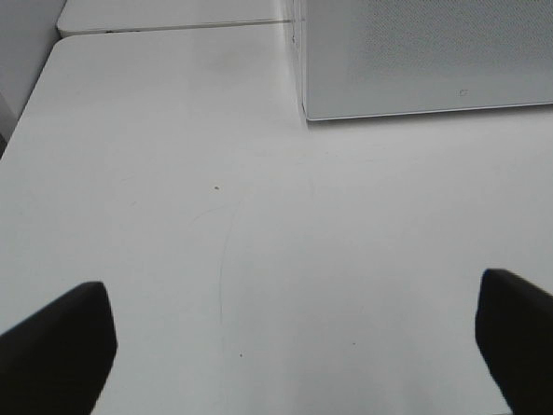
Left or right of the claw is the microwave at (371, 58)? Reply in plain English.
Aligning the TCP with the microwave at (371, 58) requires a shift to the right.

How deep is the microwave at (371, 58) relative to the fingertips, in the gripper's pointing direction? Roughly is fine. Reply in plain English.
The gripper's remaining advance to be level with the microwave at (371, 58) is 39 centimetres.

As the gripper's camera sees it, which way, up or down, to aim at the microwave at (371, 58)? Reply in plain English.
In the camera picture, the vertical way to aim at the microwave at (371, 58) is up.

